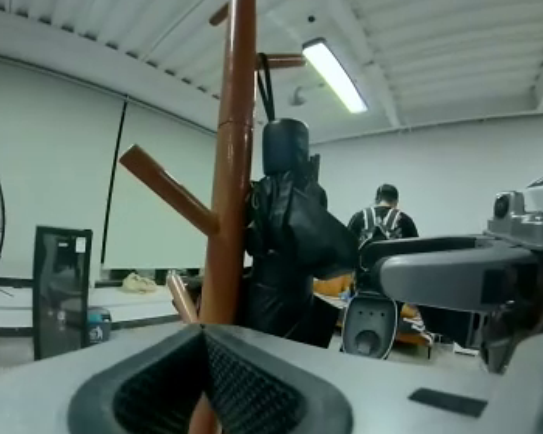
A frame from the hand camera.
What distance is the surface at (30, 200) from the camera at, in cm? In camera coordinates, the surface at (30, 200) has a depth of 140.6 cm.
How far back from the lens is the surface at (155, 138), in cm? From the lens, the surface at (155, 138) is about 251.1 cm away.
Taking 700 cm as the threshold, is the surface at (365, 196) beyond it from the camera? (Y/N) N.
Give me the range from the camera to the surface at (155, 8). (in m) The depth of the surface at (155, 8) is 1.377 m.
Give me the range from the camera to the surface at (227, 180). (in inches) In camera coordinates, the surface at (227, 180) has a depth of 7.1 in.
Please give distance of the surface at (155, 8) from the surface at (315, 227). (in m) The distance separating the surface at (155, 8) and the surface at (315, 227) is roughly 2.310 m.
